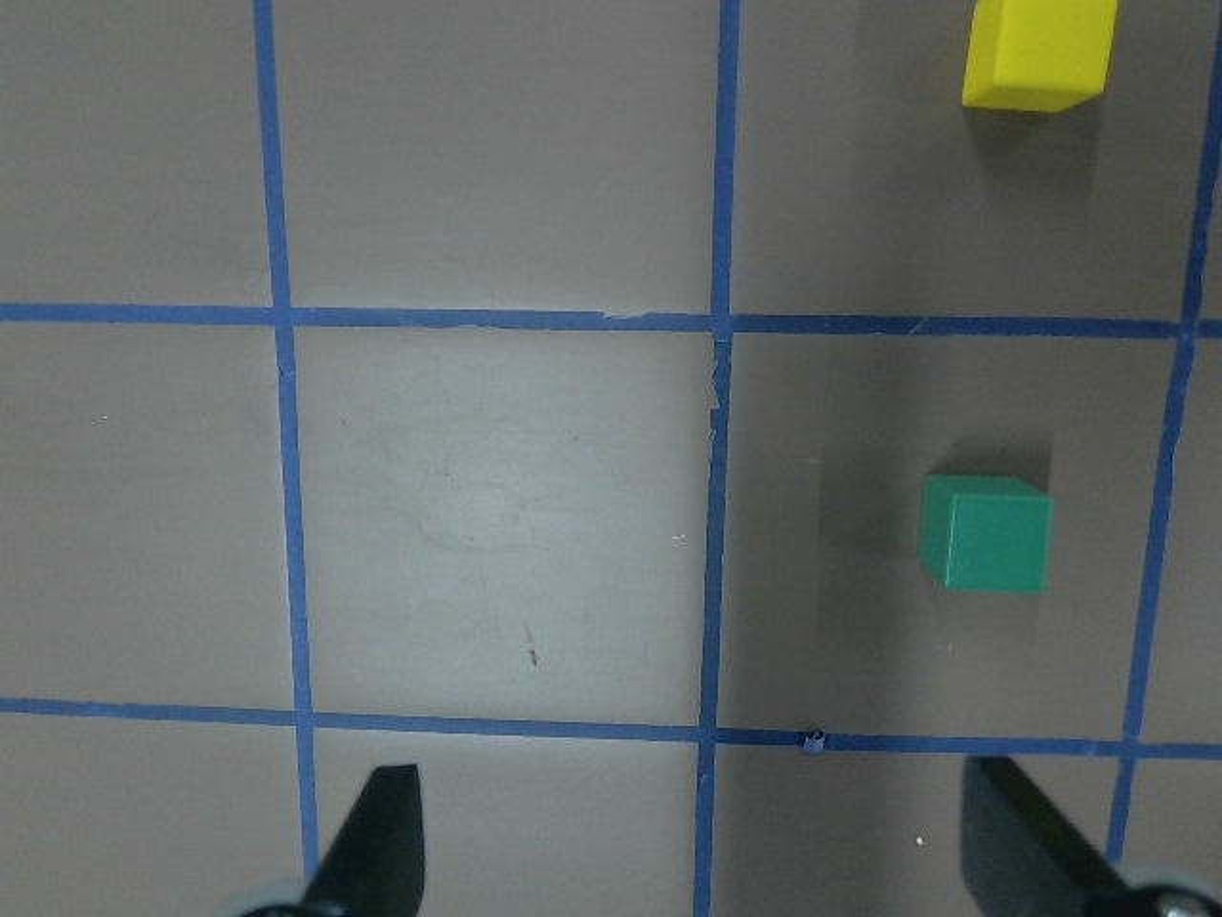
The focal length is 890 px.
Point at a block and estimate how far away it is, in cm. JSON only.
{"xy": [986, 526], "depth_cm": 43.3}
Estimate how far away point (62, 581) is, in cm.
52.6
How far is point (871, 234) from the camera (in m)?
0.456
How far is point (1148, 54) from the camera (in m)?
0.429
